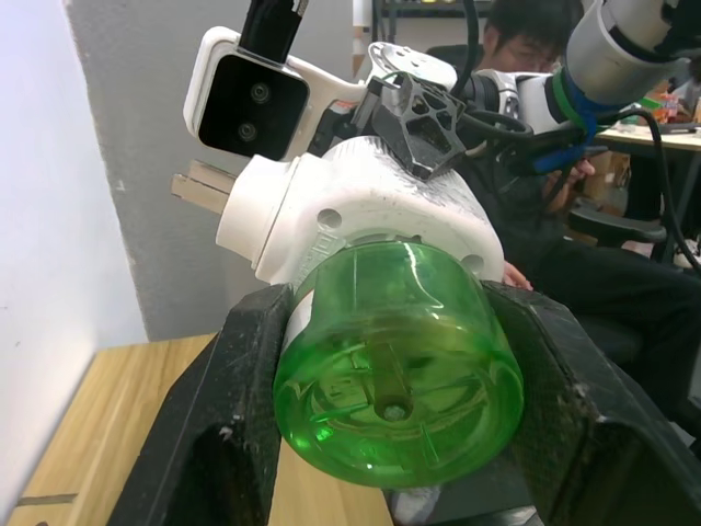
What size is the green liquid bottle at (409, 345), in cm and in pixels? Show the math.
Physical size ≈ 4.6 cm
Edges: (377, 486), (432, 248)
Apparent size = √((432 − 377)² + (486 − 248)²) = 244 px
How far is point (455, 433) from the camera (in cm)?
7.8
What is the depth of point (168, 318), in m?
0.755
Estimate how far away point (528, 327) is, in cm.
7.4
